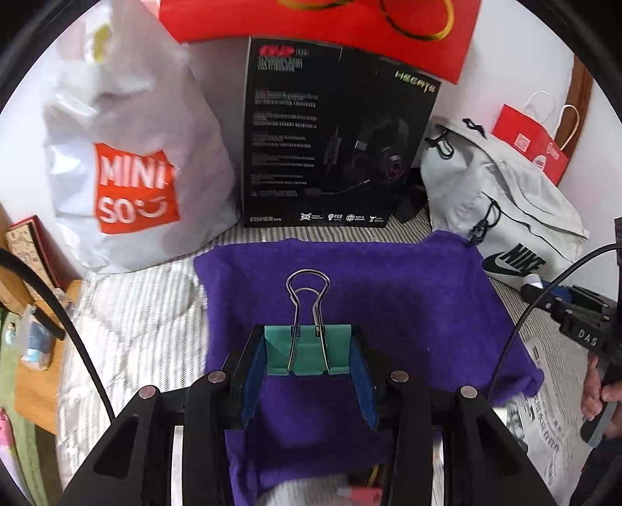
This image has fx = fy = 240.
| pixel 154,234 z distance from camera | 18.9 centimetres |
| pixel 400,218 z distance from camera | 37.0 centimetres |
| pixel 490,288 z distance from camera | 24.9 centimetres |
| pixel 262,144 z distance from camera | 21.8 centimetres |
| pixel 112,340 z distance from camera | 17.5 centimetres |
